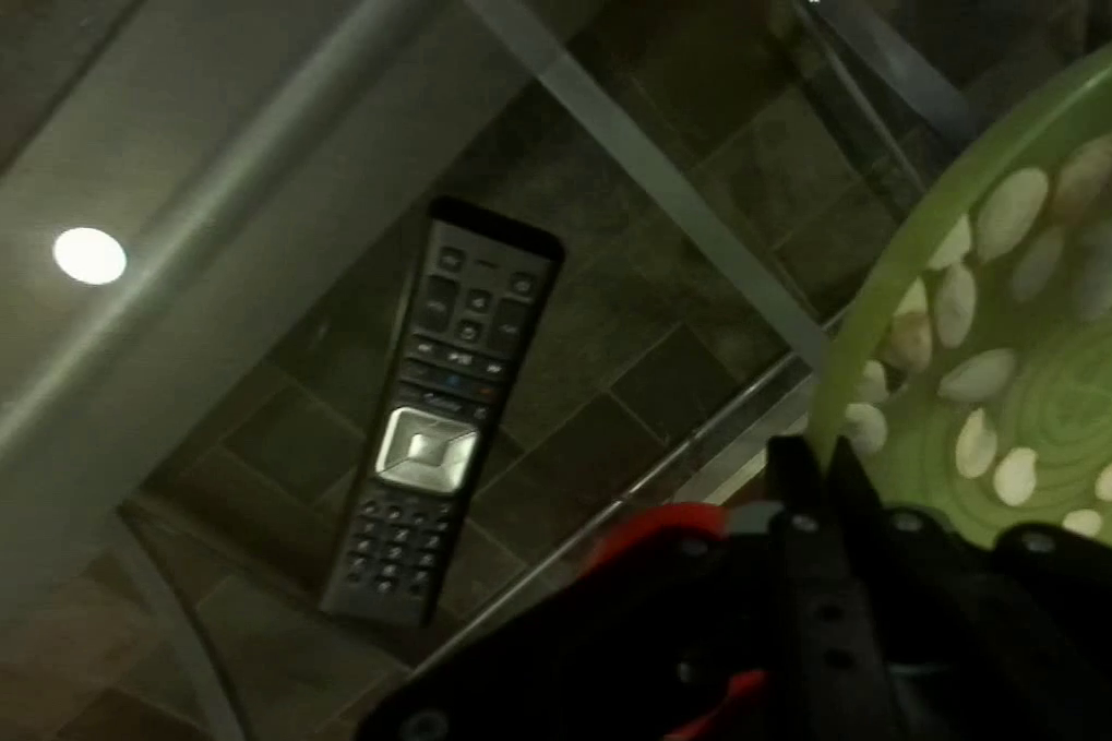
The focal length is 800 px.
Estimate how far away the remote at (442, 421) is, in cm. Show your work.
True span ≈ 4.5 cm
Opposite edges: (380, 402), (493, 437)
Span in pixels = sqrt((493 - 380)^2 + (437 - 402)^2) = 118 px
Depth = focal length * true span / span in pixels = 800 * 4.5 / 118 = 30.5 cm
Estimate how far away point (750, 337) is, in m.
1.165
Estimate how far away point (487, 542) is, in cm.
125.2
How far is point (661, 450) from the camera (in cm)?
122.8
